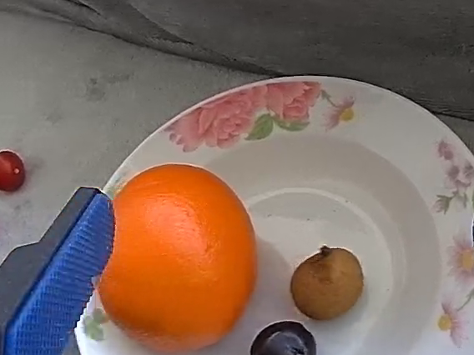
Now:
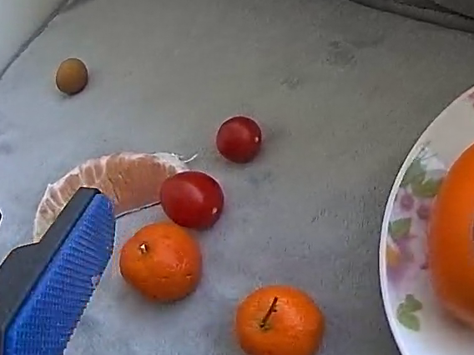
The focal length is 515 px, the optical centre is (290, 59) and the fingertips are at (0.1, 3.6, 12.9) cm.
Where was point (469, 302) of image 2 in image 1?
[128, 320]
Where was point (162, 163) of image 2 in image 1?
out of view
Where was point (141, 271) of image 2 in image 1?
out of view
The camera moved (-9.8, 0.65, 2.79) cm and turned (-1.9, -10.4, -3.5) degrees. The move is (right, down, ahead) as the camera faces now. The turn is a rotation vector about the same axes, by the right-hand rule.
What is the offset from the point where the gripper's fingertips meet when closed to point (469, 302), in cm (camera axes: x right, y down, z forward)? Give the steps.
Same point in image 1: (128, 320)
Lens distortion: too large to triangulate
Depth by eye ~ 15.2 cm
Right of the camera ~ 6.0 cm
Down from the camera ~ 8.2 cm
From the fingertips = (right, down, depth) - fingertips = (6.0, 8.2, 15.2) - (0.1, 3.6, 12.9) = (5.9, 4.6, 2.3) cm
Between the fingers? no
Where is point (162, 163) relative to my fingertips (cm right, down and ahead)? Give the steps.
Same point in image 1: out of view, so can't triangulate
Depth by eye ~ 27.8 cm
Right of the camera ~ -7.2 cm
Down from the camera ~ 5.8 cm
From the fingertips = (right, down, depth) - fingertips = (-7.2, 5.8, 27.8) - (0.1, 3.6, 12.9) = (-7.3, 2.2, 14.9) cm
Between the fingers? no
